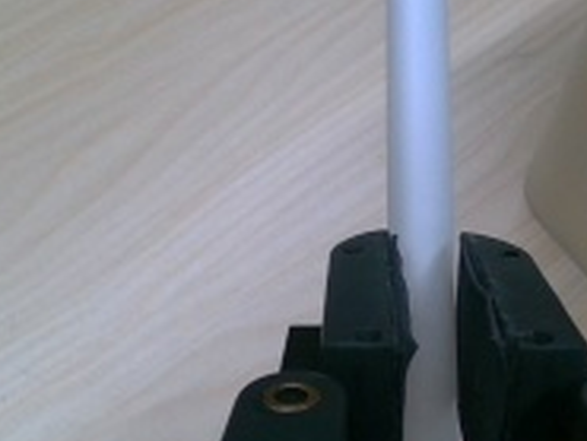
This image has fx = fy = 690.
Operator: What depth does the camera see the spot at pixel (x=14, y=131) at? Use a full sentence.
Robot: The camera sees the spot at pixel (x=14, y=131) at a depth of 30.8 centimetres.
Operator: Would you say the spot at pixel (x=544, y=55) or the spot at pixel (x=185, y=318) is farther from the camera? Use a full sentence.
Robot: Of the spot at pixel (x=544, y=55) and the spot at pixel (x=185, y=318), the one sitting further away is the spot at pixel (x=544, y=55).
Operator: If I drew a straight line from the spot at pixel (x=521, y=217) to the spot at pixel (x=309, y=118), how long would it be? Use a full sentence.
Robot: Measured in 3D, the distance from the spot at pixel (x=521, y=217) to the spot at pixel (x=309, y=118) is 10.2 centimetres.
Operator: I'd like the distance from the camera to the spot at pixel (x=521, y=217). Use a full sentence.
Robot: By my estimate, the spot at pixel (x=521, y=217) is 28.0 centimetres from the camera.
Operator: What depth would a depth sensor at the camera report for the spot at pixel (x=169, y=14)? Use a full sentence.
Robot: The spot at pixel (x=169, y=14) lies at roughly 34.0 centimetres from the camera.
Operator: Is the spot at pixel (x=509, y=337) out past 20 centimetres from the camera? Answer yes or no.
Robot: No.
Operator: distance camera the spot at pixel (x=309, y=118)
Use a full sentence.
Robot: In camera coordinates, the spot at pixel (x=309, y=118) has a depth of 30.7 centimetres.
